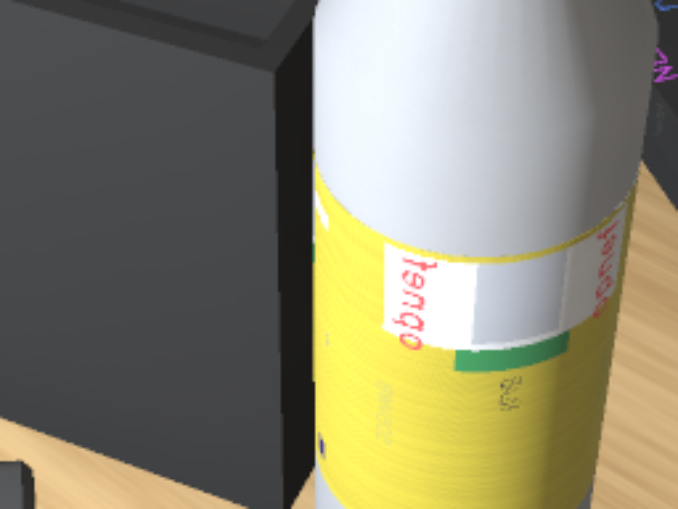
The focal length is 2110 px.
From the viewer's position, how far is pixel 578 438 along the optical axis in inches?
21.52

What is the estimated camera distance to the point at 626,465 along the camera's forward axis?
0.63 meters

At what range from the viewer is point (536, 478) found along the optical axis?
0.55m

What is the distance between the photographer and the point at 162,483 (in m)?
0.63

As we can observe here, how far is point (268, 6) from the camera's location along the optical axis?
2.477ft

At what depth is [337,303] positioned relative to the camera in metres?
0.52

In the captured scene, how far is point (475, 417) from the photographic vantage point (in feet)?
1.71
